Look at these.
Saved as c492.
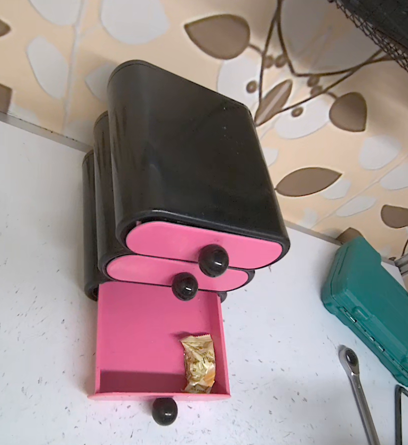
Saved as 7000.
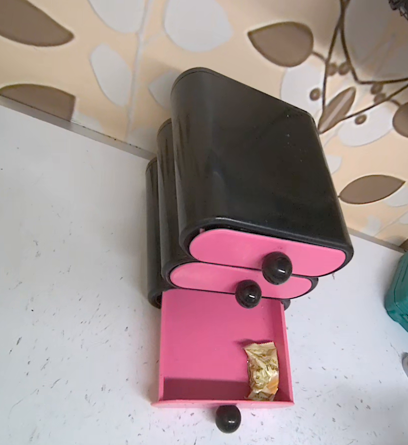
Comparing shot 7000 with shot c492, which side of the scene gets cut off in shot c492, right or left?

Left

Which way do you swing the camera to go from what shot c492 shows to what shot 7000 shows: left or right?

Left

